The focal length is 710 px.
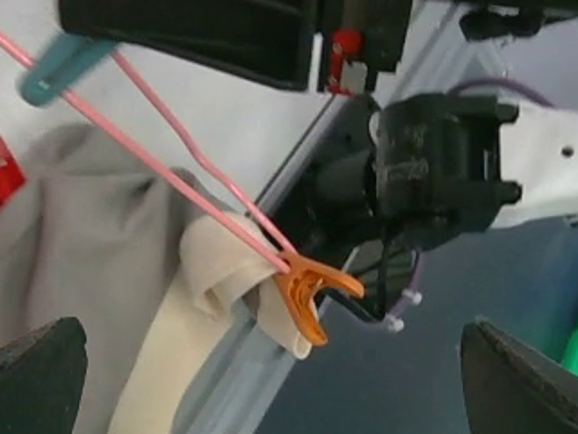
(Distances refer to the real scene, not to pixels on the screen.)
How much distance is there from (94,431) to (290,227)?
0.724ft

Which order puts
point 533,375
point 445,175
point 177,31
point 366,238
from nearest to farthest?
point 533,375 < point 177,31 < point 445,175 < point 366,238

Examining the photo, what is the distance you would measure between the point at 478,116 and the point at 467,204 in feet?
0.166

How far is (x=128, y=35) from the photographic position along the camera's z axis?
0.216 metres

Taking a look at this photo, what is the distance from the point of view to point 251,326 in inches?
17.81

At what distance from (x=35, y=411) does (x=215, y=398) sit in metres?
0.317

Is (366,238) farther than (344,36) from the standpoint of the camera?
Yes

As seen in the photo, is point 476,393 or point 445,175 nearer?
point 476,393

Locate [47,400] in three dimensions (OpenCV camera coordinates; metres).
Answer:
(-0.043, 0.033, 0.126)

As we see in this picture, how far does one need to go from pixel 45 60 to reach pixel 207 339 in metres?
0.199

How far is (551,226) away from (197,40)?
584 mm

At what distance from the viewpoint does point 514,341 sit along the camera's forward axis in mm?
126

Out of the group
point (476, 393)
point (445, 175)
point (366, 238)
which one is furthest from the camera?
point (366, 238)

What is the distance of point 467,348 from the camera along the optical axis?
144mm

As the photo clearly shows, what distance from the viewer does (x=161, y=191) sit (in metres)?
0.354

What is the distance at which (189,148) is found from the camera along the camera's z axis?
435mm

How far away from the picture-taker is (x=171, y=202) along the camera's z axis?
1.179 feet

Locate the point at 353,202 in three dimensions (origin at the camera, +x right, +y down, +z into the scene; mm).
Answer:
(42, -9, 456)

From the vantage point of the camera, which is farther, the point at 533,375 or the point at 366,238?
the point at 366,238

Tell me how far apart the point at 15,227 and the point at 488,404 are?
0.246 meters

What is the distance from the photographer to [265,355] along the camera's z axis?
0.457 m

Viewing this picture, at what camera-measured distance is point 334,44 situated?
19.3cm

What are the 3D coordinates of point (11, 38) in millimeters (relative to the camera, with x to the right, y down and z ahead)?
(-148, -95, 383)
